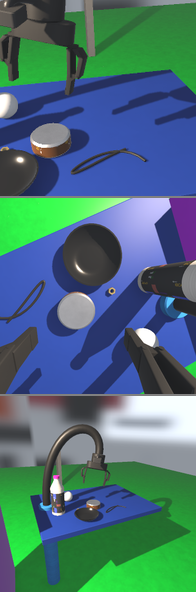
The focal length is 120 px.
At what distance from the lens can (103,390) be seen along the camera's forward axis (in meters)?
0.340

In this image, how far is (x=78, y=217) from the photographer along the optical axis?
31.96 inches

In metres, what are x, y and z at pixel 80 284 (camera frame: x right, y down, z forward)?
(-0.042, -0.029, 0.281)

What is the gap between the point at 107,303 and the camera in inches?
11.93

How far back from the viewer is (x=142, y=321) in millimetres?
332

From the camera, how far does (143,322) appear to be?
334 mm

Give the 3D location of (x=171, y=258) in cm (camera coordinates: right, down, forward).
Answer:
(19.6, -9.9, 32.3)

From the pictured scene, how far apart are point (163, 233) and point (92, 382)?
1.460 feet

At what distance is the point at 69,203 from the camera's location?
78.7 cm

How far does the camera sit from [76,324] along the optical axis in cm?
25.7

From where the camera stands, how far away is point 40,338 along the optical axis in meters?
0.280

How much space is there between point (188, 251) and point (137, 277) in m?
0.371

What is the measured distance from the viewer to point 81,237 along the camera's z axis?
0.255m

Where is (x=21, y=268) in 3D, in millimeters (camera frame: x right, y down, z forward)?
(-171, -63, 248)

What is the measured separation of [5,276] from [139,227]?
33.5 centimetres

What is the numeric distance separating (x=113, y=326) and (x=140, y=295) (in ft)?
0.359

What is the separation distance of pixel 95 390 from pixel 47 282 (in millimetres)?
330
